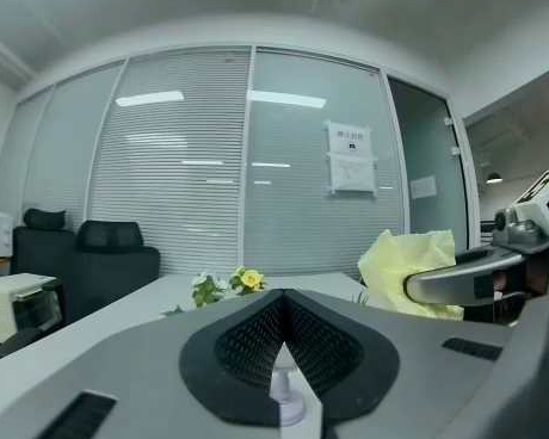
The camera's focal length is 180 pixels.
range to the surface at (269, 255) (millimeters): 1042
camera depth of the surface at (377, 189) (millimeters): 1097
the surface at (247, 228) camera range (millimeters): 1028
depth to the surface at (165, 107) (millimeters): 989
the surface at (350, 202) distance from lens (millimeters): 1080
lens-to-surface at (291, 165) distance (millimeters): 1052
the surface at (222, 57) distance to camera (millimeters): 1026
